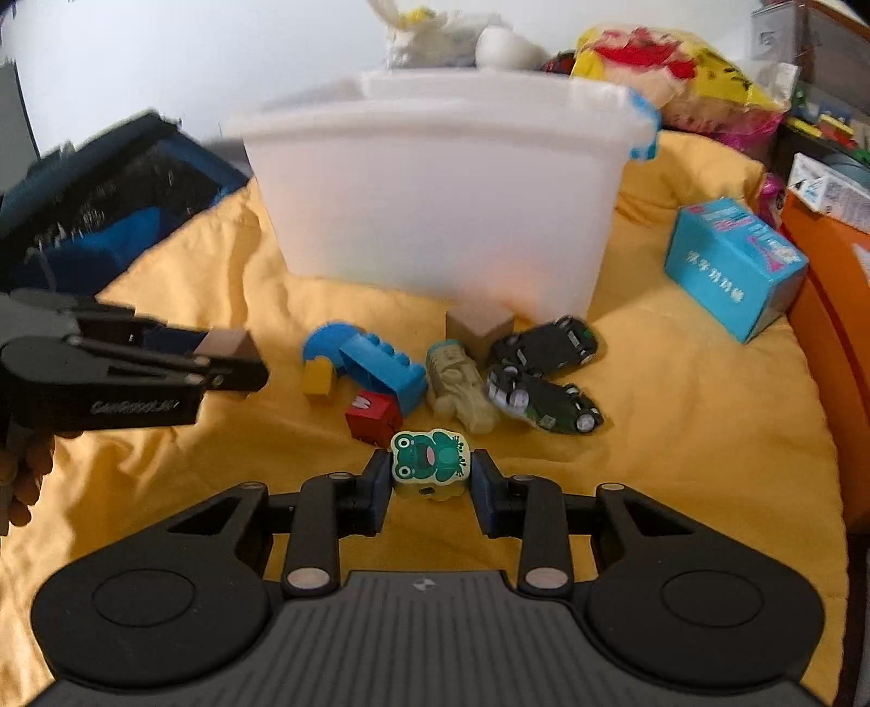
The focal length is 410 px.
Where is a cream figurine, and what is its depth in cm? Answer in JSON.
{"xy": [460, 389], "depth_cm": 20.3}
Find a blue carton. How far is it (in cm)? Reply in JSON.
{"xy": [734, 267], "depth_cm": 22.5}
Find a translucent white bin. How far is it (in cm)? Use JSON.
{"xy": [435, 202], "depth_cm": 21.5}
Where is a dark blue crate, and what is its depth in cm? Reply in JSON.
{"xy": [109, 218], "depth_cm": 50.8}
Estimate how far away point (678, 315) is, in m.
0.254
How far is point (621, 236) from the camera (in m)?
0.323
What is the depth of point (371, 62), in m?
0.621
